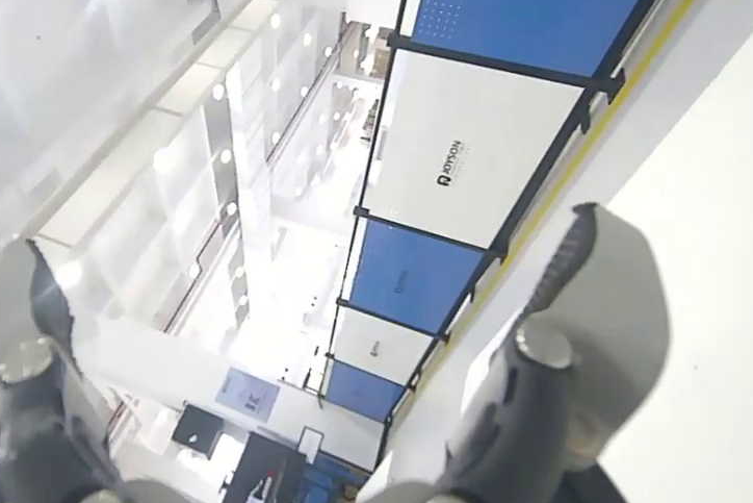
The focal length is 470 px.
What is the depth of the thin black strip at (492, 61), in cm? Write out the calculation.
Actual size ≈ 111.4 cm
Opposite edges: (389, 39), (608, 87)
Apparent size = sqrt((608 - 389)^2 + (87 - 39)^2) = 224 px
Distance = focal length * actual size / apparent size = 470 * 111.4 / 224 = 233.7 cm
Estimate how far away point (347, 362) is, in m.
4.305
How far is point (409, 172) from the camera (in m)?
2.995
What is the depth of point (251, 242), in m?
5.938
